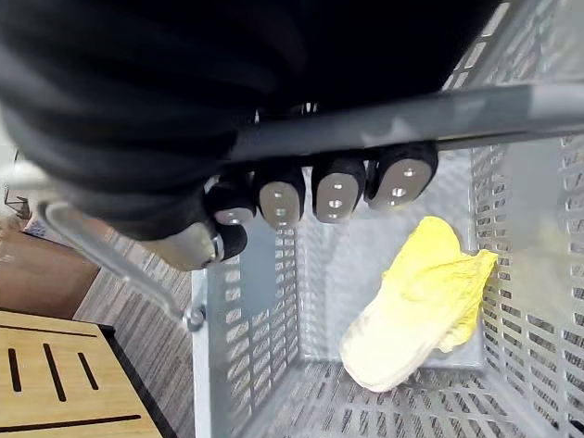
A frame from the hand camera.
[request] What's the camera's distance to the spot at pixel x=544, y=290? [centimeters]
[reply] 18.1 centimeters
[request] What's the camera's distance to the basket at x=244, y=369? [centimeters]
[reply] 21.2 centimeters
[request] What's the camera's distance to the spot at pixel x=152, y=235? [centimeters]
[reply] 7.3 centimeters
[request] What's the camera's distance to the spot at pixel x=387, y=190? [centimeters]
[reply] 8.5 centimeters
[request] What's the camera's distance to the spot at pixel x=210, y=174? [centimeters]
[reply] 6.6 centimeters
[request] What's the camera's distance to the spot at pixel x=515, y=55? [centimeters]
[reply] 18.4 centimeters
